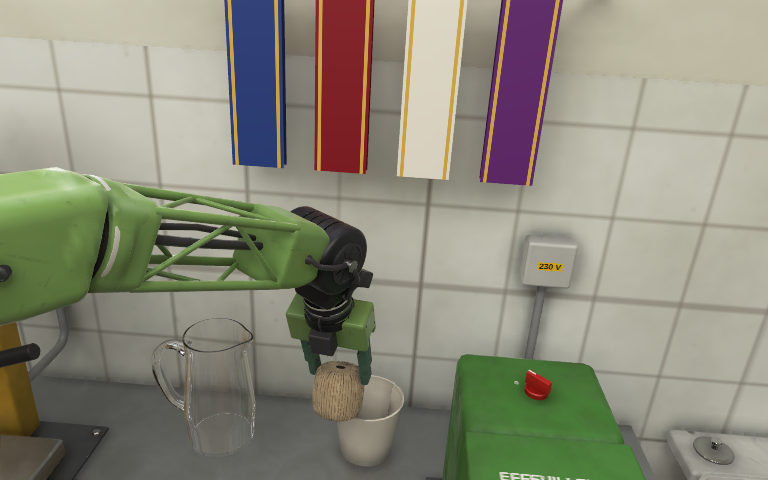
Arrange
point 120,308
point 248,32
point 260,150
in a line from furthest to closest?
1. point 120,308
2. point 260,150
3. point 248,32

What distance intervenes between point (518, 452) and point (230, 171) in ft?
2.02

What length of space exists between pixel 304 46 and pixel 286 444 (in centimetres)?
66.7

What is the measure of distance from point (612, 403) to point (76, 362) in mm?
1034

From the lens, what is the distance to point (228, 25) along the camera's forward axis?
0.78m

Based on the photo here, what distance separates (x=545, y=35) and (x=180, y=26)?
531mm

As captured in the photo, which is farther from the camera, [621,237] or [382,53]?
[621,237]

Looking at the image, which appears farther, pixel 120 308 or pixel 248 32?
pixel 120 308

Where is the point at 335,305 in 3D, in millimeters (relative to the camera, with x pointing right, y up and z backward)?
(-61, -82, -734)

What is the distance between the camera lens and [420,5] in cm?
75.3

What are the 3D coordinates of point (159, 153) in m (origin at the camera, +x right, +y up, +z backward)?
(-0.368, 0.142, -0.959)

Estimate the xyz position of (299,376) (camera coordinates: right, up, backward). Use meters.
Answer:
(-0.162, -0.262, -1.124)

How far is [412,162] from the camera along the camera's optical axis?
2.746ft

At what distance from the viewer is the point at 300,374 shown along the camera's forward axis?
3.679ft

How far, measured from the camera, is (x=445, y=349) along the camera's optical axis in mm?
1079

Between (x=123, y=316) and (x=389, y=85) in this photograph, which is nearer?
(x=389, y=85)

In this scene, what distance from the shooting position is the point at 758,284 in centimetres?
98.8

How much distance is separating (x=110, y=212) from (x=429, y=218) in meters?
0.61

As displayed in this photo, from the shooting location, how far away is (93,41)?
2.934 feet

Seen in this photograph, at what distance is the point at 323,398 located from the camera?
0.84 metres

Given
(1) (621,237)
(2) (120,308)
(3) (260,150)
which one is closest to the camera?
(3) (260,150)

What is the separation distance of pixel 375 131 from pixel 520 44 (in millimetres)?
262

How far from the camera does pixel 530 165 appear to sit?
82.9cm
